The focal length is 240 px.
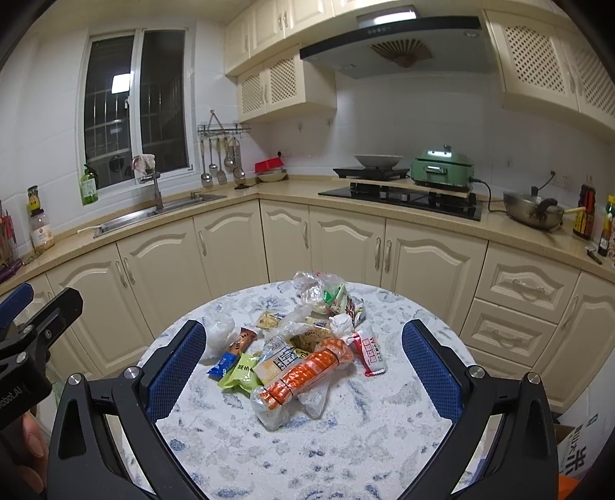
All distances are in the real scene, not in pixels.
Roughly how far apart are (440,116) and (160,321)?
1950 millimetres

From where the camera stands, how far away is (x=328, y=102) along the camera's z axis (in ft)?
4.50

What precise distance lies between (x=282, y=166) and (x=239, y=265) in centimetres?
103.3

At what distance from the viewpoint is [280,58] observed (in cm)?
122.6

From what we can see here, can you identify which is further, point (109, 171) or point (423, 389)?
point (109, 171)

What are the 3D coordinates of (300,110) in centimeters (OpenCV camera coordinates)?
(-1.3, -103.9, 150.9)

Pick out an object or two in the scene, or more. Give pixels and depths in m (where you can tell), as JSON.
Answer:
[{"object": "blue bar wrapper", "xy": [225, 362], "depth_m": 0.329}, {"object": "green cooker", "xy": [441, 169], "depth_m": 0.730}, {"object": "red-and-white sachet", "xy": [371, 352], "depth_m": 0.327}, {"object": "hob", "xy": [399, 196], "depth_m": 0.983}, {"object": "blue-flowered cloth", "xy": [346, 434], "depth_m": 0.225}, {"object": "cardboard box", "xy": [577, 450]}]

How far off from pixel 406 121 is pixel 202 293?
1586 millimetres

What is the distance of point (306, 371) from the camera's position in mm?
280

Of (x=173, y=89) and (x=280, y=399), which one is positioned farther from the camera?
(x=173, y=89)

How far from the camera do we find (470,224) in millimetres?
656

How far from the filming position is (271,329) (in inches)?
15.36

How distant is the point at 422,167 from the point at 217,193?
131.6cm

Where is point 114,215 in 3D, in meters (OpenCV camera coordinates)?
(-1.286, -0.259, 1.236)

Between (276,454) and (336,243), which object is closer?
(276,454)

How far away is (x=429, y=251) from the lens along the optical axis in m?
0.79

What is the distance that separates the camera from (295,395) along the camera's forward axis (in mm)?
260

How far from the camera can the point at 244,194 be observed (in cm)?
141.1
